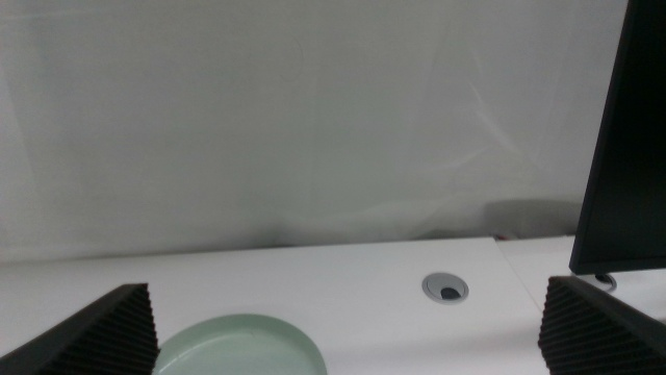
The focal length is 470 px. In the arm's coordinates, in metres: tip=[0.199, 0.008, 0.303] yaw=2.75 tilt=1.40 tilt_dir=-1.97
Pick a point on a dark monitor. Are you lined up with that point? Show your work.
Dark monitor: at (624, 135)
Spot straight below the gripper: below the picture
Gap right in the picture ≈ 0.252 m
Gap up in the picture ≈ 0.298 m
Picture right, in the arm's axes = (cos(yaw), sin(yaw)) = (cos(2.75), sin(2.75)) = (-0.924, 0.382)
Picture up, in the arm's axes = (-sin(yaw), cos(yaw)) = (-0.382, -0.924)
Move = gap right × picture right + gap up × picture up = 0.252 × (-0.924, 0.382) + 0.298 × (-0.382, -0.924) = (-0.347, -0.179) m
Target = tip + move = (0.199, 0.008) + (-0.347, -0.179) = (-0.148, -0.171) m
Distance to move = √((-0.347)² + (-0.179)²) = 0.390 m
Lined up (within 0.02 m)? 0.390 ≥ 0.02, so no
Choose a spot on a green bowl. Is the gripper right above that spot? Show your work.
Green bowl: at (239, 349)
Spot straight below the gripper: below the picture
Gap right in the picture ≈ -0.087 m
Gap up in the picture ≈ 0.255 m
Picture right, in the arm's axes = (cos(yaw), sin(yaw)) = (cos(2.75), sin(2.75)) = (-0.924, 0.382)
Picture up, in the arm's axes = (-sin(yaw), cos(yaw)) = (-0.382, -0.924)
Move = gap right × picture right + gap up × picture up = -0.087 × (-0.924, 0.382) + 0.255 × (-0.382, -0.924) = (-0.017, -0.269) m
Target = tip + move = (0.199, 0.008) + (-0.017, -0.269) = (0.182, -0.261) m
Distance to move = √((-0.017)² + (-0.269)²) = 0.270 m
Lined up (within 0.02 m)? 0.270 ≥ 0.02, so no
